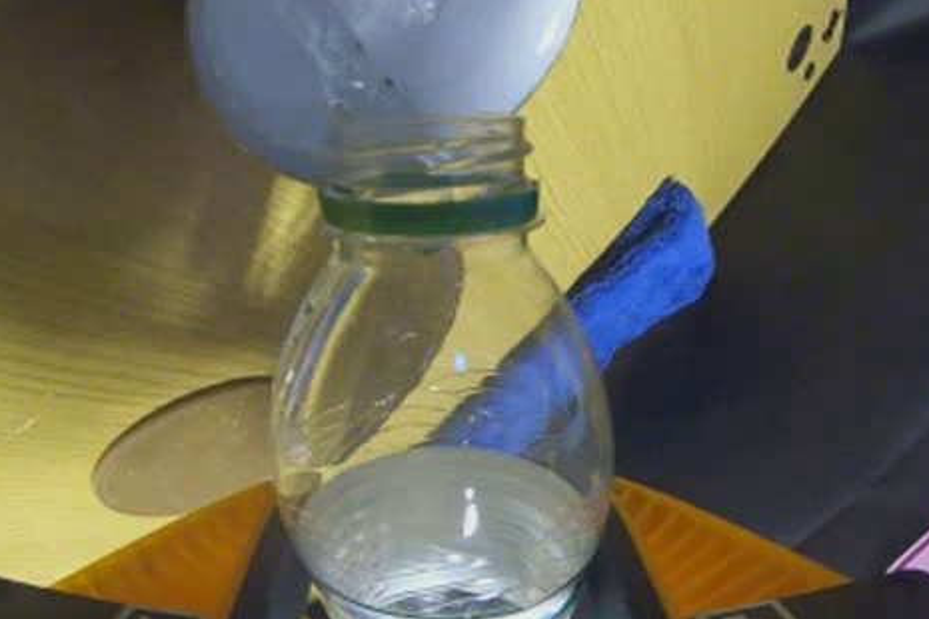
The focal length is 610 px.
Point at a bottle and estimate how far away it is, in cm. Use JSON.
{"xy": [434, 388], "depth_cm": 9.6}
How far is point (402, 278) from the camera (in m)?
0.097
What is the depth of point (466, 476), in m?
0.097
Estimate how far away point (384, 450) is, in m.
0.097
